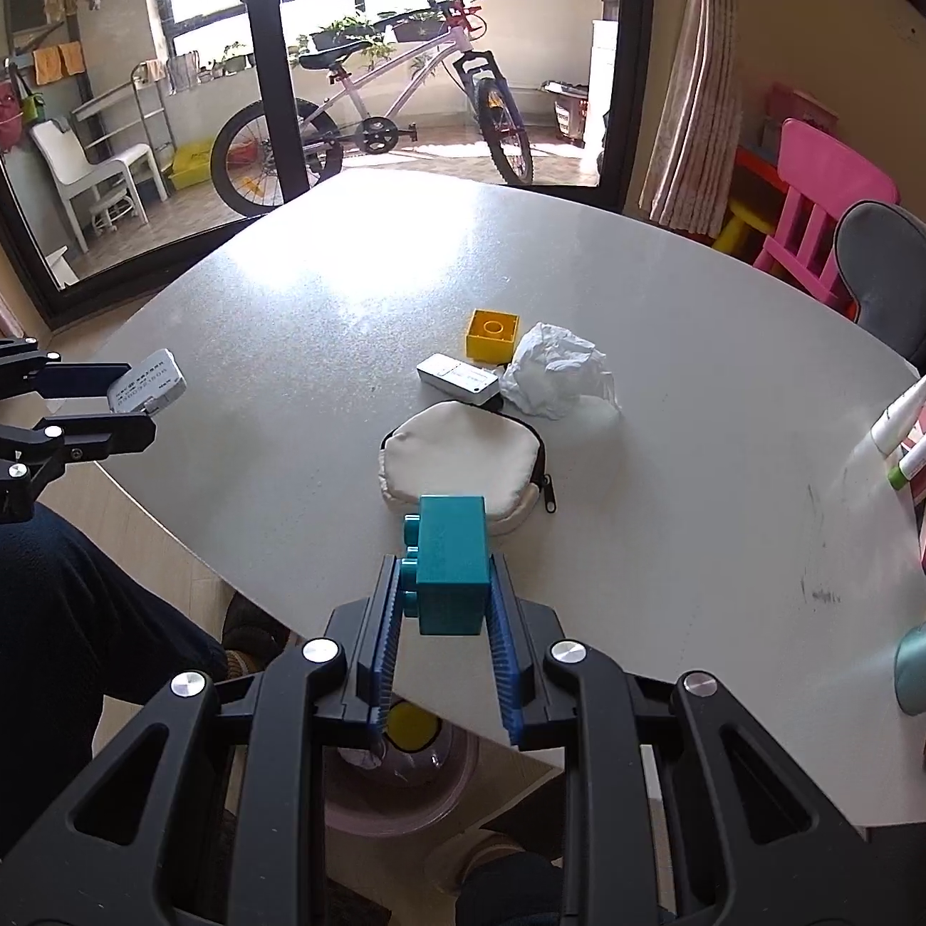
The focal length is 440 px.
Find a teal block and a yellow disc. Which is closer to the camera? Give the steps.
Teal block: pixel (449, 532), depth ~ 11.9 cm
Yellow disc: pixel (410, 728), depth ~ 51.4 cm
Compare the depths: 11.9 < 51.4
Closer to the camera: teal block
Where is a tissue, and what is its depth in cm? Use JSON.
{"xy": [553, 367], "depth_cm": 24.1}
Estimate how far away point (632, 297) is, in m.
0.338
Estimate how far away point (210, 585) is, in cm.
66.4
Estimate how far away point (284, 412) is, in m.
0.274
